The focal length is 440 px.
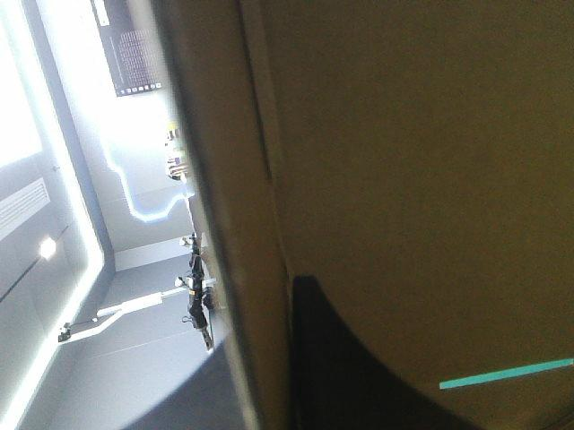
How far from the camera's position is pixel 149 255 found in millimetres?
4159

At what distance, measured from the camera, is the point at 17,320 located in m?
2.764

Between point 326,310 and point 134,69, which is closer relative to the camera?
point 326,310

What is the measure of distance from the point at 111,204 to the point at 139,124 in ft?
2.484

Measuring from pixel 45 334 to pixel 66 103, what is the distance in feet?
5.783

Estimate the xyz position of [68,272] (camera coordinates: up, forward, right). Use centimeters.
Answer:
(-59.6, 333.4, -160.0)

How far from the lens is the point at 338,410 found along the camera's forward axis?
0.062 meters

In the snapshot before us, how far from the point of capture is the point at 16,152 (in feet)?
9.938

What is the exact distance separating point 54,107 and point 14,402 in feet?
6.720

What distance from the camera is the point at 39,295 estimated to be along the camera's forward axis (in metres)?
2.994

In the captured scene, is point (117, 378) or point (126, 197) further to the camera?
point (126, 197)

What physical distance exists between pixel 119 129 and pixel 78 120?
31.5 centimetres

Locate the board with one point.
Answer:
(430, 134)

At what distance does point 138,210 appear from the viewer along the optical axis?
401.5cm

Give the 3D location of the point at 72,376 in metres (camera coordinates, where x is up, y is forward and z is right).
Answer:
(-1.262, 3.070, -1.446)

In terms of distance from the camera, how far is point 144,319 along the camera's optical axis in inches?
137.84

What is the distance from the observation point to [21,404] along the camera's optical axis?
2.655 metres
